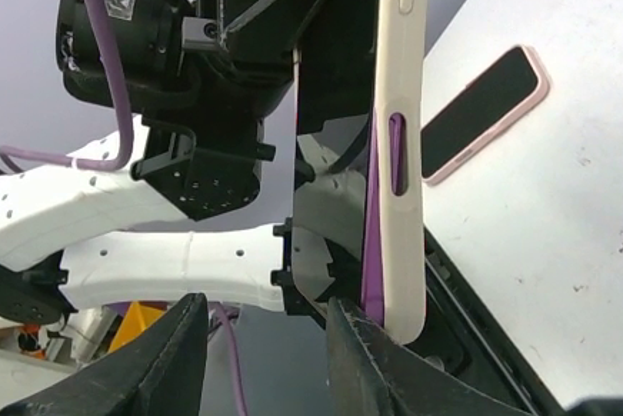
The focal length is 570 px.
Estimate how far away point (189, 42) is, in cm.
20.2
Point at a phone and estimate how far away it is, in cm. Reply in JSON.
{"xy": [515, 85], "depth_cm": 51.7}
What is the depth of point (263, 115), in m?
0.32
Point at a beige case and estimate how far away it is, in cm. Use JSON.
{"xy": [400, 16], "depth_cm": 12.9}
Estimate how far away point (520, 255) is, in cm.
46.4
